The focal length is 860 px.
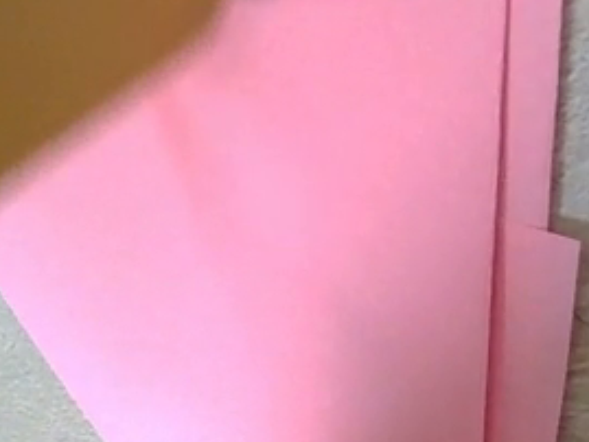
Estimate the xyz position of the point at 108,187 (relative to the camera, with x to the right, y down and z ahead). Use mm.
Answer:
(-22, -4, 102)

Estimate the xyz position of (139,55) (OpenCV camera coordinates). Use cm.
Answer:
(-1.2, -1.3, 6.7)

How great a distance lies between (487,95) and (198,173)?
0.115 ft

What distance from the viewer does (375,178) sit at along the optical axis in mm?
77

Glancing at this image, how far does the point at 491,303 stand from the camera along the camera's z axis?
2.84 inches

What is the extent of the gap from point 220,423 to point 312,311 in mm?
22

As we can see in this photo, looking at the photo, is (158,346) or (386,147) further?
(158,346)

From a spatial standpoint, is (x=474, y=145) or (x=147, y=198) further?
(x=147, y=198)

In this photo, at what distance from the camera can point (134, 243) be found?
101 mm

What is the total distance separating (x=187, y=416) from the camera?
10.3cm

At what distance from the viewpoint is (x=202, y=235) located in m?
0.093

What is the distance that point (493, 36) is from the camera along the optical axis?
0.066 metres

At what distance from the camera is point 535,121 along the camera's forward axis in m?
0.065

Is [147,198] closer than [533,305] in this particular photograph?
No

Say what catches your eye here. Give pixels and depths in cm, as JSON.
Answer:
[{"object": "paper", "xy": [331, 180], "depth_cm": 8.0}]

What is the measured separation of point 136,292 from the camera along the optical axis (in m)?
0.103

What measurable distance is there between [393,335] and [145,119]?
1.41 inches

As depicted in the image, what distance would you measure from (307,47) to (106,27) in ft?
0.067
